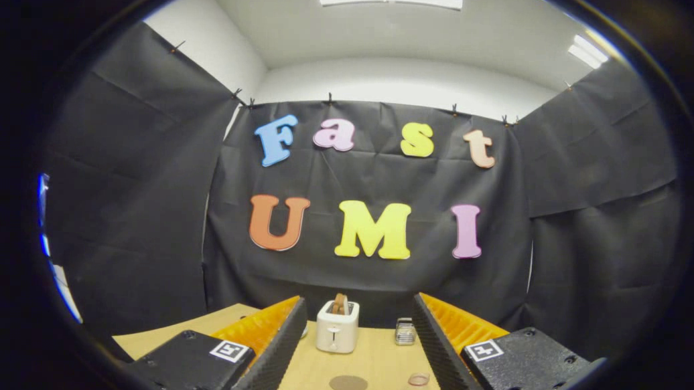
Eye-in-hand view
the wooden table @ (x=380, y=359) or the small metal rack @ (x=404, y=332) in front:
the wooden table
range delta the spot at pixel (x=253, y=87) minus the spot at pixel (x=506, y=163):
121.4 cm
the white toaster @ (x=337, y=326) distance from viewpoint:
55.0 cm
depth at the spot at pixel (x=514, y=229):
88.4 cm
the spot at pixel (x=226, y=215) camera depth:
111.5 cm
further back: the spot at pixel (x=246, y=105) or the spot at pixel (x=200, y=190):
the spot at pixel (x=246, y=105)
the spot at pixel (x=390, y=319) camera distance:
81.6 cm
